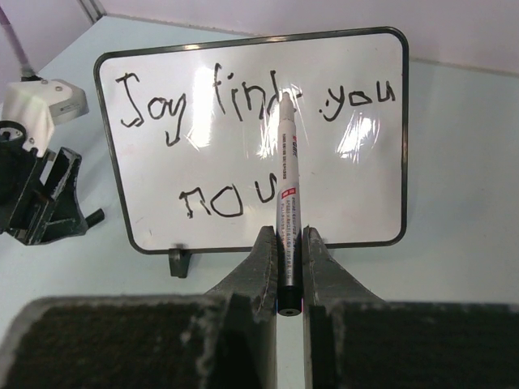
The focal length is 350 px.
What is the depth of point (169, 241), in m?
0.378
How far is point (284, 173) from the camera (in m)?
0.157
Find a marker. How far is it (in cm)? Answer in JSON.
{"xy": [287, 230], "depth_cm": 12.9}
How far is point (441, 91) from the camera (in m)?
0.513
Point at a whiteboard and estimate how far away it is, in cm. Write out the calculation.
Position in the image: (186, 95)
Edge pixels: (112, 157), (406, 134)
Size in pixels = sqrt((406 - 112)^2 + (157 - 134)^2) = 295 px
True size: about 29.5 cm
Depth = focal length * true size / size in pixels = 350 * 29.5 / 295 = 35.0 cm
